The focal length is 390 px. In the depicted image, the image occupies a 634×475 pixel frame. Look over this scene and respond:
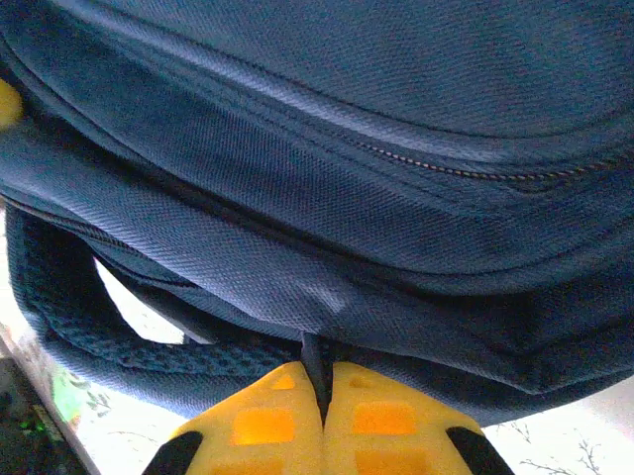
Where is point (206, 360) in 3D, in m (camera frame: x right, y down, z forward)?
(-0.033, 0.036, 0.112)

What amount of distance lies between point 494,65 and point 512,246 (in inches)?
1.58

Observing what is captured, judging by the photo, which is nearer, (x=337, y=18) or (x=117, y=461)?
(x=337, y=18)

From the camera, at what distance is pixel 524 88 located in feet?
0.249

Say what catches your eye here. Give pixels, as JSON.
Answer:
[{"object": "padded mesh strap", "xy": [59, 297]}]

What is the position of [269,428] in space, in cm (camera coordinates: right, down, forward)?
(-0.8, 3.2, 6.4)

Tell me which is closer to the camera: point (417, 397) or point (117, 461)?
point (417, 397)

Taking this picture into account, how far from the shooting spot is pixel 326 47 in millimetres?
79

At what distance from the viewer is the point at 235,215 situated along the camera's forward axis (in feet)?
0.314

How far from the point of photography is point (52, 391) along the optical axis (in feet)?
0.990

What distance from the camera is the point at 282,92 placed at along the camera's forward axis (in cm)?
8.1

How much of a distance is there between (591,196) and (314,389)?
0.236 feet

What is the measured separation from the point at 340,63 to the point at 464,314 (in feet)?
0.222

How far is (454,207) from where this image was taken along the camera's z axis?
3.55 inches

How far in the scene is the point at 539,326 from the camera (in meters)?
0.101

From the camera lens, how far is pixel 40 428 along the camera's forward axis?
0.284 meters

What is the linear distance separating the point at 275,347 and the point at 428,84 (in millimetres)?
80

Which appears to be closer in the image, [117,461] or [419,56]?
[419,56]
